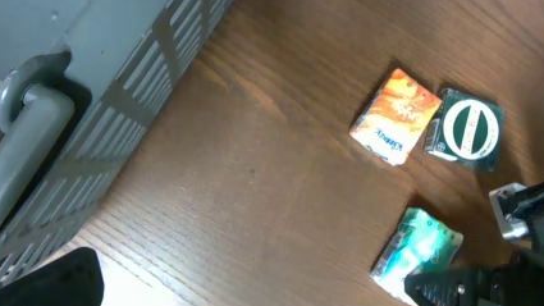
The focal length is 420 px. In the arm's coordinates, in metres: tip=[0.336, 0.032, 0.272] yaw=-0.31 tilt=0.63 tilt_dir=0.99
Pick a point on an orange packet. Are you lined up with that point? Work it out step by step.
Orange packet: at (391, 124)
Where the gripper would land, going straight down: (236, 211)
Error right in the picture: about 0.132 m
Error up in the picture: about 0.078 m
Picture right, in the arm's axes = (cos(yaw), sin(yaw)) = (cos(-0.31), sin(-0.31)) = (0.952, -0.305)
Picture up, in the arm's axes = (-sin(yaw), cos(yaw)) = (0.305, 0.952)
Move = error right * picture right + error up * picture up = 0.132 * (0.952, -0.305) + 0.078 * (0.305, 0.952) = (0.149, 0.034) m
New position = tip + move = (0.336, 0.032) + (0.149, 0.034) = (0.485, 0.066) m
Length of the move = sqrt(0.149^2 + 0.034^2) = 0.153 m
Lined up (within 0.02 m)? 0.153 >= 0.02, so no
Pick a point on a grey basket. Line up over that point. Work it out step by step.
Grey basket: at (137, 17)
Where the gripper would land, going straight down: (236, 211)
Error right in the picture: about -0.054 m
Error up in the picture: about 0.091 m
Picture right, in the arm's axes = (cos(yaw), sin(yaw)) = (cos(-0.31), sin(-0.31)) = (0.952, -0.305)
Picture up, in the arm's axes = (-sin(yaw), cos(yaw)) = (0.305, 0.952)
Move = error right * picture right + error up * picture up = -0.054 * (0.952, -0.305) + 0.091 * (0.305, 0.952) = (-0.024, 0.103) m
New position = tip + move = (0.336, 0.032) + (-0.024, 0.103) = (0.312, 0.135) m
Length of the move = sqrt((-0.024)^2 + 0.103^2) = 0.106 m
Lined up before moving (within 0.02 m)? 0.106 >= 0.02, so no
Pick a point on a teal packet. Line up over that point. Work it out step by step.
Teal packet: at (421, 247)
Where the gripper would land, going straight down: (236, 211)
Error right in the picture: about 0.158 m
Error up in the picture: about -0.029 m
Picture right, in the arm's axes = (cos(yaw), sin(yaw)) = (cos(-0.31), sin(-0.31)) = (0.952, -0.305)
Picture up, in the arm's axes = (-sin(yaw), cos(yaw)) = (0.305, 0.952)
Move = error right * picture right + error up * picture up = 0.158 * (0.952, -0.305) + (-0.029) * (0.305, 0.952) = (0.142, -0.076) m
New position = tip + move = (0.336, 0.032) + (0.142, -0.076) = (0.478, -0.044) m
Length of the move = sqrt(0.142^2 + (-0.076)^2) = 0.161 m
Lined up before moving (within 0.02 m)? 0.161 >= 0.02, so no
